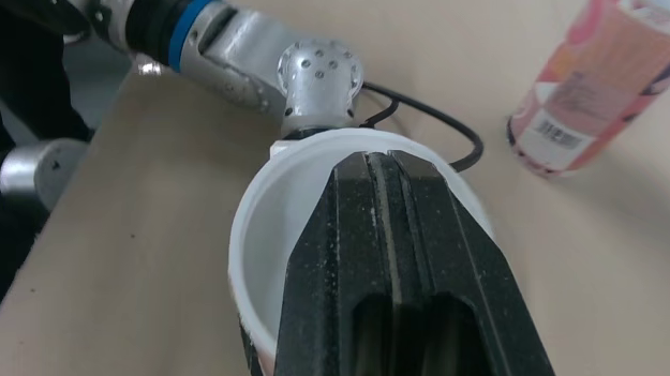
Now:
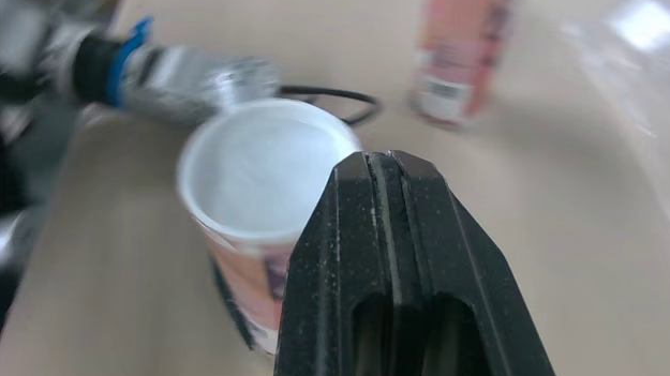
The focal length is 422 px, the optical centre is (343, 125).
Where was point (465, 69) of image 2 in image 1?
[595, 118]
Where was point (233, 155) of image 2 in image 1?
hidden
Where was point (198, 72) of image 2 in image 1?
[275, 49]
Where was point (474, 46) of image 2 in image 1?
[618, 96]
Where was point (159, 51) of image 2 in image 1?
[234, 14]
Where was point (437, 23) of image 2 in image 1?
[580, 56]
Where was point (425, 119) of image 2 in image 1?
[519, 159]
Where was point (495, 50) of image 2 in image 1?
[641, 106]
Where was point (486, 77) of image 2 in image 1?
[614, 133]
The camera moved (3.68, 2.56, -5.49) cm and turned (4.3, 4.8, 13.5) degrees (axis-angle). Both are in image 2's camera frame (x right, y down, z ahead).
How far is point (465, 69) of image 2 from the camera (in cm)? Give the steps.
Match in image 1: (595, 118)
Lens distortion: small
With the camera's turn undone = (595, 118) rotated by (-4.3, -4.8, -13.5) degrees = (544, 97)
Shift in x = 544 - 465 = 79 px
Pixels from centre = 544 - 343 = 201 px
Depth = (focal length × move right - pixels from centre × move ahead) / shift = (422 × 3.68 - 201 × (-5.49)) / 79 = (1552.96 - (-1103.49)) / 79 = 2656.45 / 79 = 33.6 cm
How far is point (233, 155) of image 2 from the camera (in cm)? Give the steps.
Match in image 1: hidden, so can't triangulate
Estimated depth ≈ 17.2 cm
